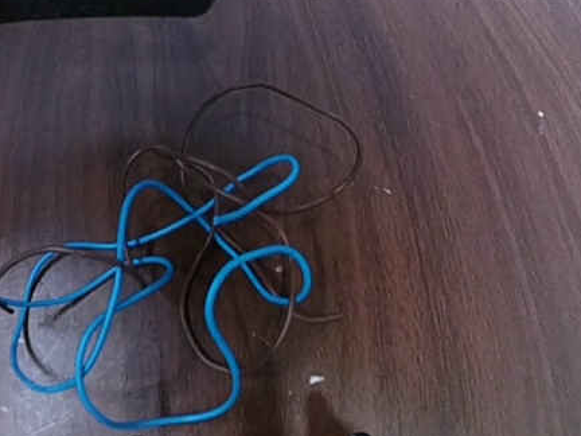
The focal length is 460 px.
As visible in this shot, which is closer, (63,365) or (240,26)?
(63,365)

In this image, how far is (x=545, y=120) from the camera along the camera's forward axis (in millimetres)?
184

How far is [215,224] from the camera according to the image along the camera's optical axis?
155mm

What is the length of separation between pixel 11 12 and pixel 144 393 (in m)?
0.115

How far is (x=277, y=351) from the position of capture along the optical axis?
14.0cm

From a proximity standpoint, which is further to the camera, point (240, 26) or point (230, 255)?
point (240, 26)

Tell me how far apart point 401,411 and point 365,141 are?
0.098 m

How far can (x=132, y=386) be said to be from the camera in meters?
0.133

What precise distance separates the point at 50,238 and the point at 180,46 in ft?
0.330

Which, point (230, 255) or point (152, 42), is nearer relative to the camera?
point (230, 255)

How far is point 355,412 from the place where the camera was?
134 millimetres

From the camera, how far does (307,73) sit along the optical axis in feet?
0.606

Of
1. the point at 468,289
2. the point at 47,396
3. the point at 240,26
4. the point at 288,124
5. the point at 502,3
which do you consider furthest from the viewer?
the point at 502,3

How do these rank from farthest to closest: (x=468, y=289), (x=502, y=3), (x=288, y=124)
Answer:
(x=502, y=3), (x=288, y=124), (x=468, y=289)

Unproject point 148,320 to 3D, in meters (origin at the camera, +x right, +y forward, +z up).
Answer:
(-0.046, 0.142, -0.034)

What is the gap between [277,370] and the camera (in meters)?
0.138

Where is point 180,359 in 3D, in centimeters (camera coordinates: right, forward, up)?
(-3.4, 13.7, -4.5)

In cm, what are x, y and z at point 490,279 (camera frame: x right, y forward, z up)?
(7.2, 15.3, -2.2)

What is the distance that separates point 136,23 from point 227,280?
0.132 meters

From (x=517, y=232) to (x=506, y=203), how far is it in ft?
0.039

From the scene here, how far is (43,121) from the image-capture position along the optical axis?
17.1 centimetres

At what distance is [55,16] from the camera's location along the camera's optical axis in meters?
0.066

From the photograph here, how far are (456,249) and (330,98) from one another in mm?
77
